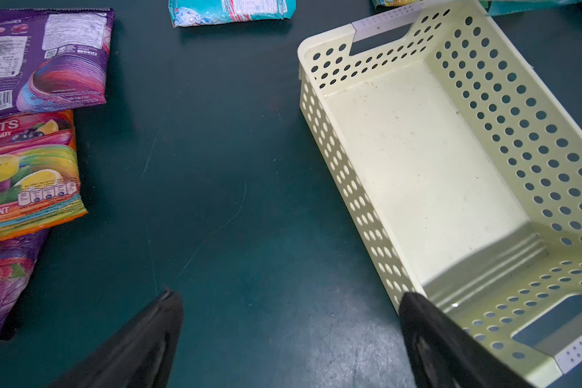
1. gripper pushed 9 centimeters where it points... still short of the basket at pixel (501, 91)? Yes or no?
Yes
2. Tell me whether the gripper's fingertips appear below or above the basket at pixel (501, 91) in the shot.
The gripper's fingertips appear below the basket at pixel (501, 91) in the shot.
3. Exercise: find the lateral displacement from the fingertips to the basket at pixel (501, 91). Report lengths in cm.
The left/right gap between the gripper fingers and the basket at pixel (501, 91) measures 21.6 centimeters right.
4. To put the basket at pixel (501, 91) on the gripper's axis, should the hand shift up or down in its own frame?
In the gripper frame, the vertical direction toward the basket at pixel (501, 91) is up.
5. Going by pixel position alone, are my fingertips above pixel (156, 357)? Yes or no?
Yes.
